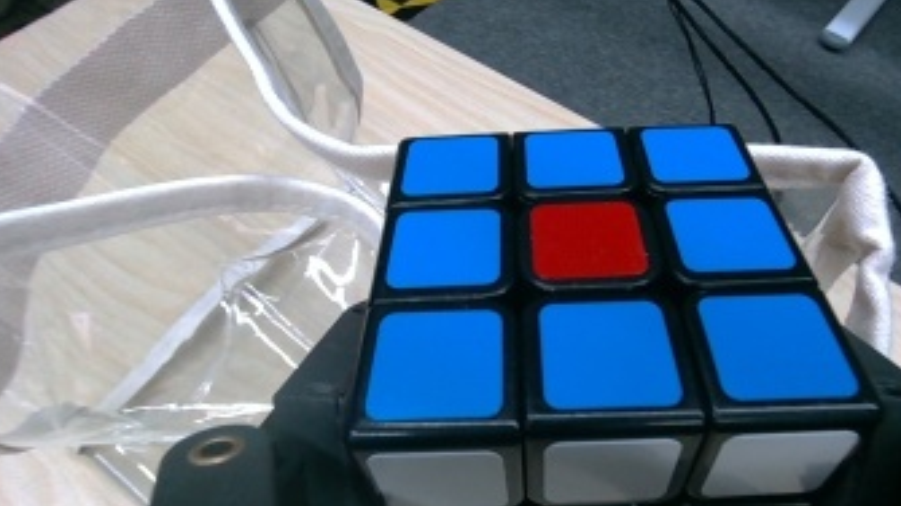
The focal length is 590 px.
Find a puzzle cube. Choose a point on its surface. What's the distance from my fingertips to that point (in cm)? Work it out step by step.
Where the fingertips would meet: pixel (572, 338), depth ≈ 11.2 cm
Puzzle cube: pixel (617, 407), depth ≈ 6.5 cm
Forward = object depth - fingertip depth = 6.5 - 11.2 = -4.7 cm
Right of the fingertips ≈ 0.1 cm
Down from the fingertips ≈ 0.4 cm
Total distance = sqrt(forward^2 + right^2 + down^2) = sqrt((-4.7)^2 + 0.1^2 + 0.4^2) = 4.7 cm
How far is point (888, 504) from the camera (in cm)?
7.0
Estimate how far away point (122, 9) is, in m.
0.413
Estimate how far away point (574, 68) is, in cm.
132.5
